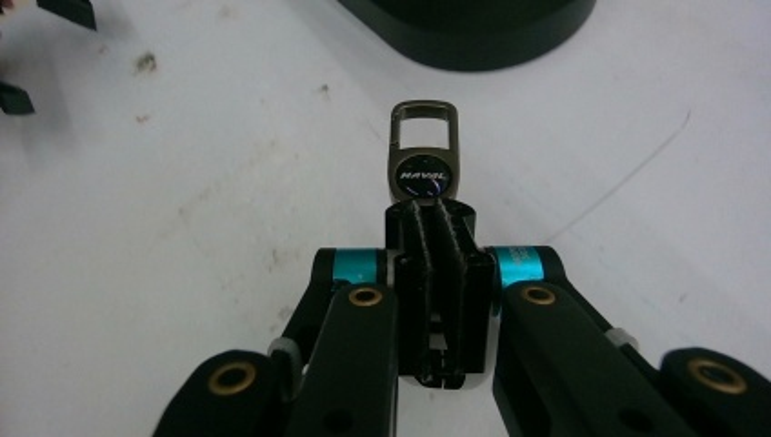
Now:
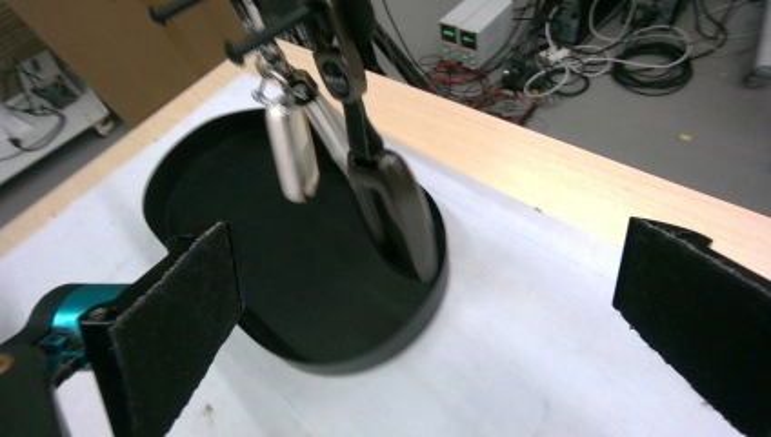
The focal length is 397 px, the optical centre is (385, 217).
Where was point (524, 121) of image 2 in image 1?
out of view
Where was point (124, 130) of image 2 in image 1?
out of view
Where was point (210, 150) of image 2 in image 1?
out of view
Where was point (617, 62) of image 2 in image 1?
out of view
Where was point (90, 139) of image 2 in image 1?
out of view
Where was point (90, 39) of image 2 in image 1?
out of view
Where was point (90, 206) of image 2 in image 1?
out of view
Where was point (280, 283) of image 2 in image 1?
out of view
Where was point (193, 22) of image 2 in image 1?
out of view
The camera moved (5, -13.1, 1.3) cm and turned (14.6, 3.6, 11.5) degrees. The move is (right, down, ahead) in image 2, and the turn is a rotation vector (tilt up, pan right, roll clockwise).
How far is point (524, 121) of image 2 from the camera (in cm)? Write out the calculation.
Match in image 1: out of view, so can't triangulate
Depth by eye ≈ 120.3 cm
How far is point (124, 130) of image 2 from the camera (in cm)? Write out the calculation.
Match in image 1: out of view, so can't triangulate
Depth by eye ≈ 161.5 cm
